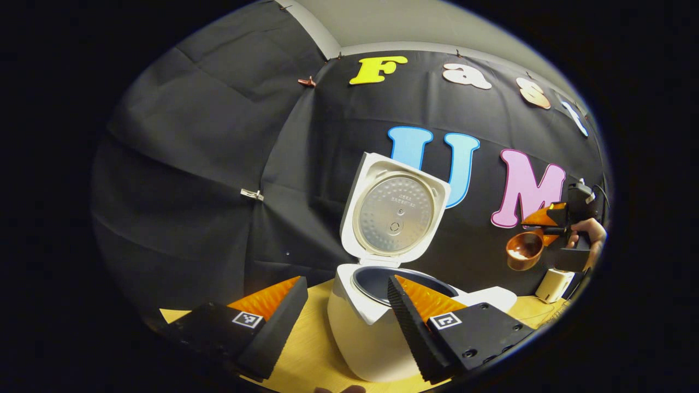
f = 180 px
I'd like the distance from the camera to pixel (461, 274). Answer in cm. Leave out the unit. 49.0
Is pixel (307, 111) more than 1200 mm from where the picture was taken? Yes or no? no
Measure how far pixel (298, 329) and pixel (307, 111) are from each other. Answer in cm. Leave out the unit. 95.4
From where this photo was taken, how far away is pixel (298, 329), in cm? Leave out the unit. 22.6
